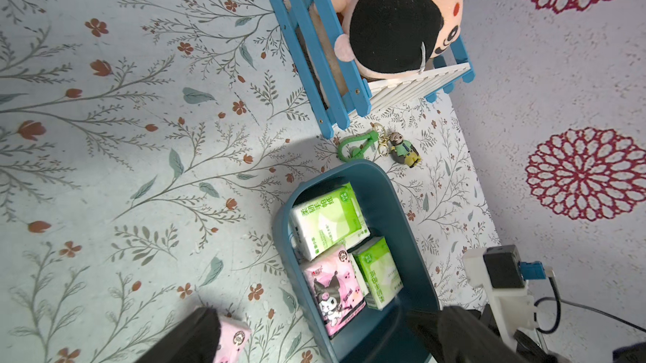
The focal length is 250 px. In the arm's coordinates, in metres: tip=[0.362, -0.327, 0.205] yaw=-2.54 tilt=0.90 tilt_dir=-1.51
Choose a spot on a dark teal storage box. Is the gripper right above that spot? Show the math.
Dark teal storage box: at (376, 357)
Spot straight below the gripper: (229, 276)
Offset right in the image: about 0.185 m
Offset up in the image: about -0.100 m
Image right, in the arm's axes = (cos(yaw), sin(yaw)) = (cos(-2.54), sin(-2.54)) = (-0.824, -0.566)
Image up, in the arm's axes = (-sin(yaw), cos(yaw)) = (0.566, -0.824)
Move = offset right * image right + offset up * image up = 0.185 * (-0.824, -0.566) + (-0.100) * (0.566, -0.824) = (-0.209, -0.022) m
New position = tip + move = (0.362, -0.327) + (-0.209, -0.022) = (0.153, -0.349) m
Distance to move = sqrt((-0.209)^2 + (-0.022)^2) = 0.210 m
Lined up (within 0.02 m)? 0.210 >= 0.02, so no
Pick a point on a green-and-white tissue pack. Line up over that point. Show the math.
Green-and-white tissue pack: at (327, 220)
Spot straight below the gripper: (229, 276)
Offset right in the image: about 0.083 m
Offset up in the image: about 0.055 m
Image right, in the arm's axes = (cos(yaw), sin(yaw)) = (cos(-2.54), sin(-2.54)) = (-0.824, -0.566)
Image up, in the arm's axes = (-sin(yaw), cos(yaw)) = (0.566, -0.824)
Move = offset right * image right + offset up * image up = 0.083 * (-0.824, -0.566) + 0.055 * (0.566, -0.824) = (-0.037, -0.092) m
New position = tip + move = (0.362, -0.327) + (-0.037, -0.092) = (0.325, -0.419) m
Distance to move = sqrt((-0.037)^2 + (-0.092)^2) = 0.099 m
Lined up before moving (within 0.02 m)? 0.099 >= 0.02, so no
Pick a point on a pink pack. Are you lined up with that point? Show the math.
Pink pack: at (329, 274)
Spot straight below the gripper: (229, 276)
Offset right in the image: about 0.087 m
Offset up in the image: about 0.002 m
Image right, in the arm's axes = (cos(yaw), sin(yaw)) = (cos(-2.54), sin(-2.54)) = (-0.824, -0.566)
Image up, in the arm's axes = (-sin(yaw), cos(yaw)) = (0.566, -0.824)
Move = offset right * image right + offset up * image up = 0.087 * (-0.824, -0.566) + 0.002 * (0.566, -0.824) = (-0.071, -0.051) m
New position = tip + move = (0.362, -0.327) + (-0.071, -0.051) = (0.291, -0.378) m
Distance to move = sqrt((-0.071)^2 + (-0.051)^2) = 0.087 m
Lined up (within 0.02 m)? 0.087 >= 0.02, so no
